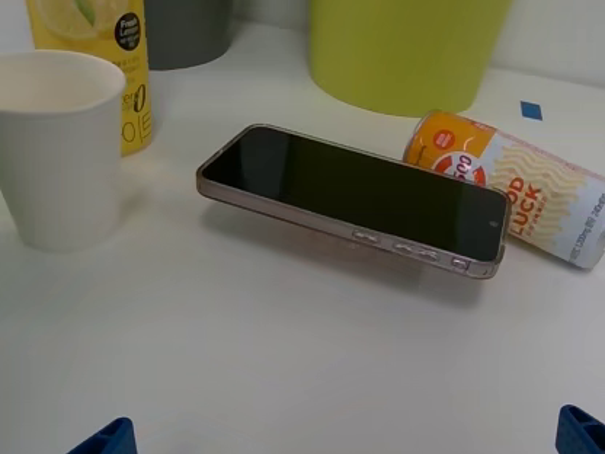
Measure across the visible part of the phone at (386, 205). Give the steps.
Actual size: about 16.2 cm
Edge pixels: (214, 155), (504, 240)
Size in pixels = sqrt((504 - 214)^2 + (240 - 155)^2) = 302 px
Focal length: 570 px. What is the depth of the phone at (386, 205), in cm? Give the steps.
Distance = focal length * actual size / size in pixels = 570 * 16.2 / 302 = 30.6 cm
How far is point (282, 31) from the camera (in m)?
0.609
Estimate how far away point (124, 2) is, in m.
0.318
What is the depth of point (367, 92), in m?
0.472
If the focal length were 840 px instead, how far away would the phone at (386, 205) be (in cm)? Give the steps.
Distance = focal length * actual size / size in pixels = 840 * 16.2 / 302 = 45.1 cm
